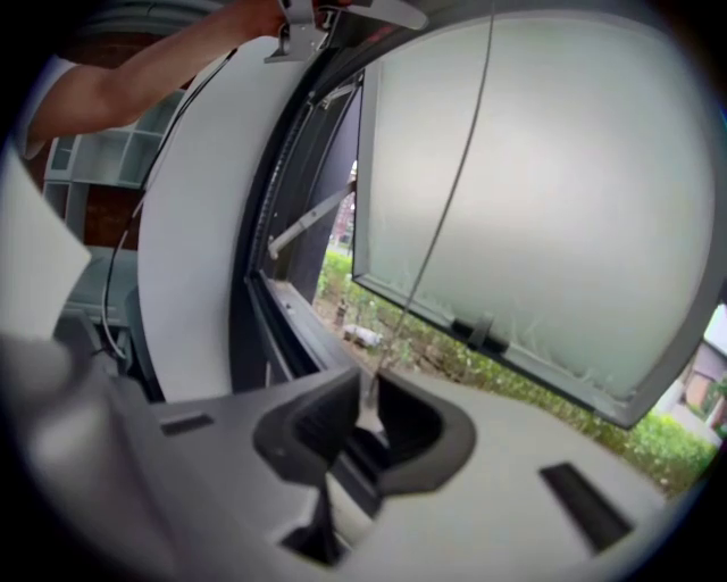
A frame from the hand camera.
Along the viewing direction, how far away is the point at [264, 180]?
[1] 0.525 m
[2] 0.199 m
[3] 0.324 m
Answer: 3
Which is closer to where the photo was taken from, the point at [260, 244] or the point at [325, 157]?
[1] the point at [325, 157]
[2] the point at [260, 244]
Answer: 2
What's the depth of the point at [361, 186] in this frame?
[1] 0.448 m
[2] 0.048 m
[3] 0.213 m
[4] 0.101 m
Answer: 1
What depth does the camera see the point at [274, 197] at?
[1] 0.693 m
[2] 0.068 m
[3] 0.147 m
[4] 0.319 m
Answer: 4
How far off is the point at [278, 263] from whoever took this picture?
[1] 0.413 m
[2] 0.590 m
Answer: 1
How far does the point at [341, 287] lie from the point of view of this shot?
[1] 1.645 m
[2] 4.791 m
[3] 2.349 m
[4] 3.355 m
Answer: 3
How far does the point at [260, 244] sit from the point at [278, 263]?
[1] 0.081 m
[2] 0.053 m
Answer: 1
